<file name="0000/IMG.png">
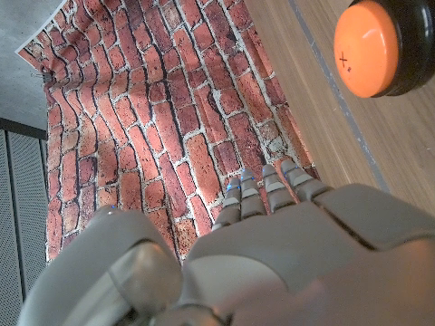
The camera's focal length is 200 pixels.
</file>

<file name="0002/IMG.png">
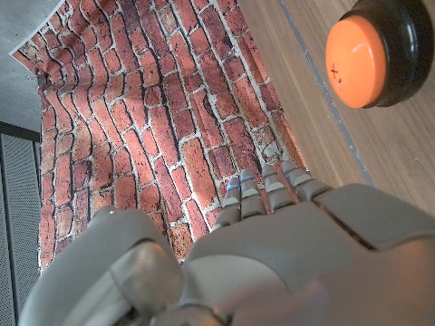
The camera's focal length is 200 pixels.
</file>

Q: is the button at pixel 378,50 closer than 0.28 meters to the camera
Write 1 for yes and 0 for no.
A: 1
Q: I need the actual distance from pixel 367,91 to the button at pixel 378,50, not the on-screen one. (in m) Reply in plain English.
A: Looks like 0.028 meters.
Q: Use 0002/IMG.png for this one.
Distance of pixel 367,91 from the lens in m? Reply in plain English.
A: Roughly 0.164 meters from the viewpoint.
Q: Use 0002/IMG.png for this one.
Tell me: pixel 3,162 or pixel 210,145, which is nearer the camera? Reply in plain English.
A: Pixel 210,145 is closer to the camera.
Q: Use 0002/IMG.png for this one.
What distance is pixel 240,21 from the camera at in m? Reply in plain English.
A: The depth is 0.694 meters.
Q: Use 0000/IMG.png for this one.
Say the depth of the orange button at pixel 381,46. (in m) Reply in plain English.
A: The orange button at pixel 381,46 sits about 0.146 meters away.
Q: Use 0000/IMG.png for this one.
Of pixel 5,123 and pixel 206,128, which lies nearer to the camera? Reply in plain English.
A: It's pixel 206,128.
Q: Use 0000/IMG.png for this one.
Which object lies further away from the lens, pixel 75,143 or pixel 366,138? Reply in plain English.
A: That's pixel 75,143.
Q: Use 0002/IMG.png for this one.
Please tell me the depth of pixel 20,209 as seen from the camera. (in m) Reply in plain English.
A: It's about 1.191 meters away.
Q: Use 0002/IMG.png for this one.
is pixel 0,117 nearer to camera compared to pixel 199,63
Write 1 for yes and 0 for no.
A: 0
